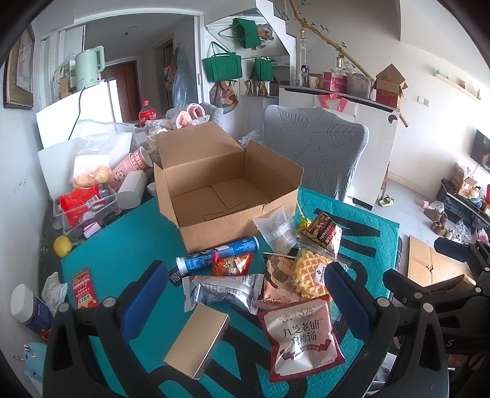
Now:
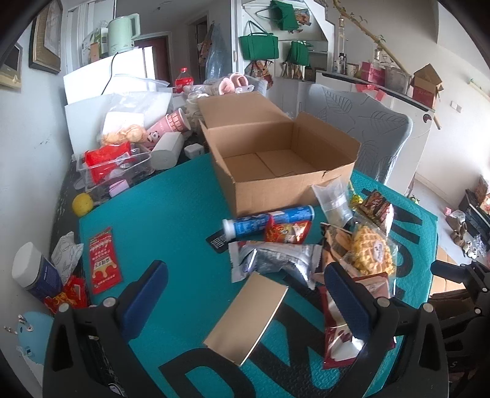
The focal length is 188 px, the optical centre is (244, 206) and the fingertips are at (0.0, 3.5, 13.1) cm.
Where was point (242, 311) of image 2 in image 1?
[191, 334]
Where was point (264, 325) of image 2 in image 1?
[209, 346]
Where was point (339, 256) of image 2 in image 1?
[280, 283]
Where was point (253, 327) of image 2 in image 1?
[200, 347]
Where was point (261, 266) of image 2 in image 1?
[208, 297]
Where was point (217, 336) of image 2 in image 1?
[174, 355]
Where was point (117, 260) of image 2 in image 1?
[96, 297]
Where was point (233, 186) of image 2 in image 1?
[178, 230]
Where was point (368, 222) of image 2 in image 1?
[312, 246]
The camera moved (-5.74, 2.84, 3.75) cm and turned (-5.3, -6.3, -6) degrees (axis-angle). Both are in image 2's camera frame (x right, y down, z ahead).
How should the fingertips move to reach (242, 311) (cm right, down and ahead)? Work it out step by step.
Match in image 1: (191, 334)
Lens distortion: too large to triangulate
Depth: about 17.0 cm
Right of the camera: about -0.2 cm
Down from the camera: about 10.5 cm
From the fingertips = (right, down, depth) - fingertips = (-0.2, 10.5, 17.0) - (0.0, 3.5, 13.1) = (-0.2, 7.0, 3.9) cm
Would closing now pinch that exact spot? no
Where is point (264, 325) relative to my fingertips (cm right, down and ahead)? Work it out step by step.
Match in image 1: (209, 346)
Lens distortion: too large to triangulate
Depth: about 15.7 cm
Right of the camera: about 2.0 cm
Down from the camera: about 11.6 cm
From the fingertips = (right, down, depth) - fingertips = (2.0, 11.6, 15.7) - (0.0, 3.5, 13.1) = (2.0, 8.1, 2.6) cm
Would closing now pinch that exact spot? no
